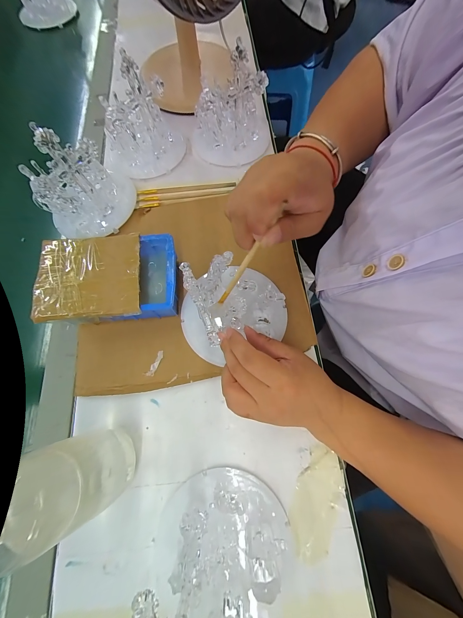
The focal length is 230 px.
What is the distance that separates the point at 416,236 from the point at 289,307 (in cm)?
14.7

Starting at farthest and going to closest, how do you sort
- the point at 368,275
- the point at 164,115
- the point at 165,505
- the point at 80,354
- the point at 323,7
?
the point at 323,7 > the point at 164,115 > the point at 80,354 > the point at 165,505 > the point at 368,275

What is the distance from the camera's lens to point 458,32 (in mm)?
167

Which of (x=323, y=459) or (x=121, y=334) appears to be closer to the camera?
(x=323, y=459)

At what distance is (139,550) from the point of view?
0.23m

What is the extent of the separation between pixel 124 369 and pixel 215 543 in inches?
7.73

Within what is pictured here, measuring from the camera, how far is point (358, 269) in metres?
0.23

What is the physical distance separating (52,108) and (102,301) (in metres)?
0.84

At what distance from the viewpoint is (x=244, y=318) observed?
279 mm

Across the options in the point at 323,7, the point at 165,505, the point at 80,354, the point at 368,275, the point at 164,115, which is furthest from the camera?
the point at 323,7

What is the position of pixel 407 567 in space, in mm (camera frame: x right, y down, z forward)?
(410, 604, 541)

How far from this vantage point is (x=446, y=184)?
0.538ft

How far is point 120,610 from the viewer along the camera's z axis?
21.5 cm

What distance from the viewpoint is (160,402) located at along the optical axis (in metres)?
0.27

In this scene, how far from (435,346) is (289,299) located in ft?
0.52

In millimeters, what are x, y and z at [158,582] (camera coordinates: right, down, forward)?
(-67, 253, 214)

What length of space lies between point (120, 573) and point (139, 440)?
11.3 centimetres

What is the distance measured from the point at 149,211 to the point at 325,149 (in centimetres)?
25.5

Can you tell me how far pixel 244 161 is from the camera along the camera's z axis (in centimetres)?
38.1

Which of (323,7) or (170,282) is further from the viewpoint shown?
(323,7)

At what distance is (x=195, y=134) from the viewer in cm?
40.1

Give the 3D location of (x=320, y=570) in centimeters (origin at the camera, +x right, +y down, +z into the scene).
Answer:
(8.4, 24.6, 21.8)

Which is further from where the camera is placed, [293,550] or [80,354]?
[80,354]
